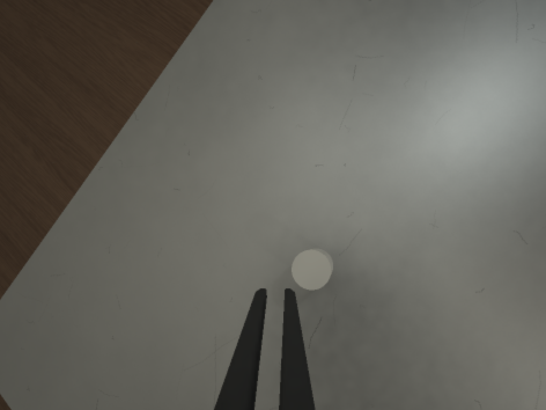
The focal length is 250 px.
Input: Where is the spot at (262, 263) left-right relative to the gripper fingers, and how far? Roughly is fine. Spell it out.
Output: left: one centimetre
Input: Where is the spot at (251, 74) left-right relative to the gripper fingers, and how far? Roughly is fine. Spell it out.
Output: left: two centimetres
Input: Relative to the gripper, is the cap @ (312, 269) on the left? True or false?
Output: false
Input: would 3.5 centimetres of forward travel leave the gripper short of the cap @ (312, 269)
True or false?
Output: false
Input: From the tips of the fingers, how far forward along the approach axis is the spot at (262, 263)? Roughly is fine. Spell it out.
Output: four centimetres
Input: how far ahead of the gripper tips is the spot at (251, 74) along its axis
Roughly is fine. Spell it out.
Output: eleven centimetres
